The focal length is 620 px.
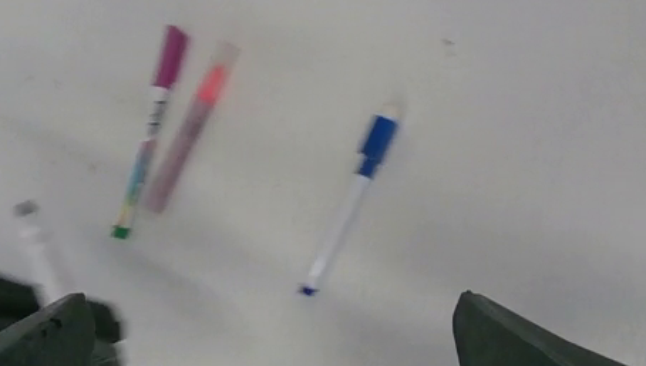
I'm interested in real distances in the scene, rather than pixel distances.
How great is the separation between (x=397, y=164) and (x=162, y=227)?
148mm

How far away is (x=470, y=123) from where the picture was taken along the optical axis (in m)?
0.332

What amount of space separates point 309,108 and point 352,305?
0.383 ft

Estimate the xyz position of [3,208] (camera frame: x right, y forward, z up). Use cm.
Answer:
(-22.6, 41.9, -1.8)

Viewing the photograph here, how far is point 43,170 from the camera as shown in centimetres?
41.6

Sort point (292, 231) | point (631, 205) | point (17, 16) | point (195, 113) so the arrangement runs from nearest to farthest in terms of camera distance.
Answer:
point (631, 205) → point (292, 231) → point (195, 113) → point (17, 16)

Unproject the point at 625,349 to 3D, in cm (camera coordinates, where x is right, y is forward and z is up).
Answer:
(13.7, 28.2, -7.6)

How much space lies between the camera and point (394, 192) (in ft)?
1.098

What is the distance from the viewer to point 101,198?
1.291ft

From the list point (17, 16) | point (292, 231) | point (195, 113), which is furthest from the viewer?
point (17, 16)

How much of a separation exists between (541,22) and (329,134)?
125 mm

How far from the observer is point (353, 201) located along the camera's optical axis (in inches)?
13.32

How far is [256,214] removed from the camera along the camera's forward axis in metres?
0.356

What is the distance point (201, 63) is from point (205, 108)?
35mm

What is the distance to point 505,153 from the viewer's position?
0.322 metres

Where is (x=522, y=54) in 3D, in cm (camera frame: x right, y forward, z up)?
(10.3, 33.3, 6.6)

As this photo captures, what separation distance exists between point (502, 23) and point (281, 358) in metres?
0.215

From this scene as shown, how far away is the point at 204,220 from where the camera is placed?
1.201ft

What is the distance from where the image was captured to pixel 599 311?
0.290 meters

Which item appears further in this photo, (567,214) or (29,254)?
(29,254)

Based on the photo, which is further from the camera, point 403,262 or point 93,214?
point 93,214

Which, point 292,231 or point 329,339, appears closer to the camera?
point 329,339

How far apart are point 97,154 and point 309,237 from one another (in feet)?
0.534
